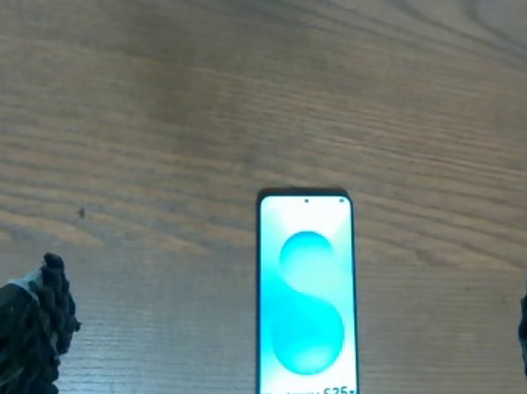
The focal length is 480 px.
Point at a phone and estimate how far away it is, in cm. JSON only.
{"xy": [306, 285], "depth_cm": 35.4}
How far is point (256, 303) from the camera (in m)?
0.35
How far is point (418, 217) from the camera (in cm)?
40.0
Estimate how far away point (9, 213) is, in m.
0.32
